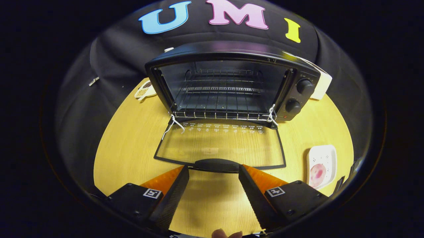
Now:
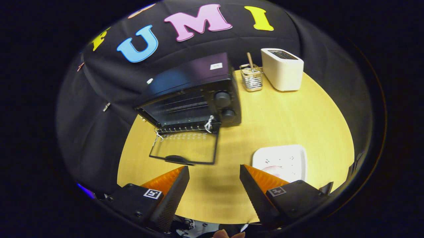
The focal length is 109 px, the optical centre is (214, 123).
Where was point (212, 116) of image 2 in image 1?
[274, 105]
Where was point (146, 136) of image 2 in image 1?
[141, 124]
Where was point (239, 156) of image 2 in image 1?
[292, 155]
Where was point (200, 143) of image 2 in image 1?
[244, 140]
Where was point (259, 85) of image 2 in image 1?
hidden
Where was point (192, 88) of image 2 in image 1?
[287, 63]
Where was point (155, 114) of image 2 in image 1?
[172, 89]
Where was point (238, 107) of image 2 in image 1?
[306, 101]
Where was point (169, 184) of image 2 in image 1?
on the gripper
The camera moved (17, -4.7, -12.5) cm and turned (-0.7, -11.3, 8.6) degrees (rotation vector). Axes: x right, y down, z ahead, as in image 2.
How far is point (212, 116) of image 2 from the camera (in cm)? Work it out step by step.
In image 1: (274, 105)
Lens distortion: too large to triangulate
Depth ≈ 30.7 cm
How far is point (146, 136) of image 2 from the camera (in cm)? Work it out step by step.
In image 1: (141, 124)
Lens distortion: too large to triangulate
Depth ≈ 48.2 cm
